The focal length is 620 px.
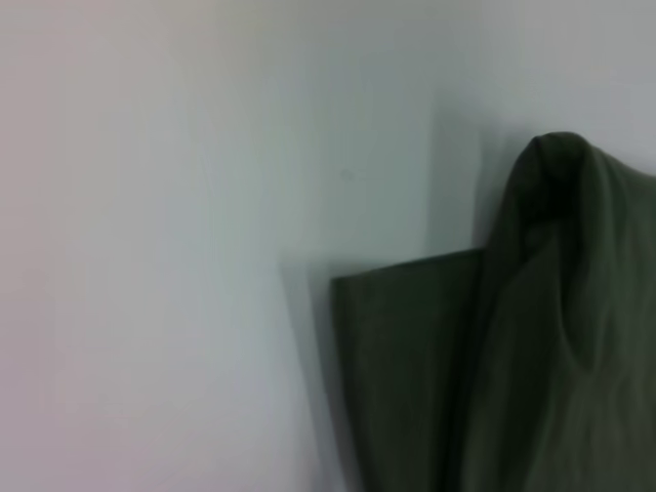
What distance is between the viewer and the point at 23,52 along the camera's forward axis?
0.17 metres

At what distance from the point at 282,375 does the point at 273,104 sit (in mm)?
91

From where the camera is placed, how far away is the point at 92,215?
177mm

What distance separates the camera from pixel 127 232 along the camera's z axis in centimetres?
18.2

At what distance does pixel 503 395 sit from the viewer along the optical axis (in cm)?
22.8

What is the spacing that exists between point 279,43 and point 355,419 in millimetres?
132

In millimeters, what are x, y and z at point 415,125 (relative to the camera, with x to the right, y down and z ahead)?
(37, -49, 246)

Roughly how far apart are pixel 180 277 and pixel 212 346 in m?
0.02

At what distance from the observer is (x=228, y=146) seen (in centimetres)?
20.2

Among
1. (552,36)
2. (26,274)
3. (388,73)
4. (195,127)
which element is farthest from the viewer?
(552,36)

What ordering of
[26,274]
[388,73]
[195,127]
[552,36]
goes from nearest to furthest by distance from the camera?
1. [26,274]
2. [195,127]
3. [388,73]
4. [552,36]

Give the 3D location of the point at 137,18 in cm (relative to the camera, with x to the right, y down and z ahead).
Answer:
(-5.6, -7.1, 19.4)

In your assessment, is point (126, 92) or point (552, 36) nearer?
point (126, 92)

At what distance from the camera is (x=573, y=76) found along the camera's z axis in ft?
1.00

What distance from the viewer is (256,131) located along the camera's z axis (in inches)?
8.21

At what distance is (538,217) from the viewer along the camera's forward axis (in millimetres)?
254

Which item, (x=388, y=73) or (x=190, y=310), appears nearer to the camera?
(x=190, y=310)

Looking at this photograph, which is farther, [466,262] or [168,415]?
[466,262]

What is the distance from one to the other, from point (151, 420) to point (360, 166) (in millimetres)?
113

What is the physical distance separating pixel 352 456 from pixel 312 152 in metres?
0.10

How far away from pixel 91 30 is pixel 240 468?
0.453 ft

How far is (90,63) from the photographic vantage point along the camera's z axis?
184mm

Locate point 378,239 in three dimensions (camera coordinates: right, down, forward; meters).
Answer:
(0.021, -0.004, 0.228)
